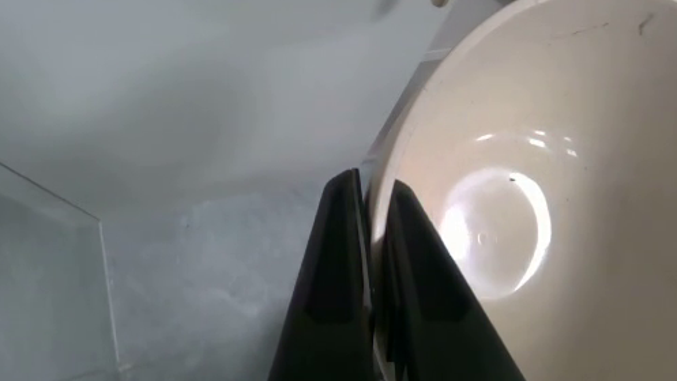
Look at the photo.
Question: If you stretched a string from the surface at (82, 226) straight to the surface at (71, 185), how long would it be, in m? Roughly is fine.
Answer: 0.17 meters

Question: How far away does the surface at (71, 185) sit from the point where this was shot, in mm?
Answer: 505 millimeters

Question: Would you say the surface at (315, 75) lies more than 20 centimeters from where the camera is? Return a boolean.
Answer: true

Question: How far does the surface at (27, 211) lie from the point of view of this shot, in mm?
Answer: 496 millimeters

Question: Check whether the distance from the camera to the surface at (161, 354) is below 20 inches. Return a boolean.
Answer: false

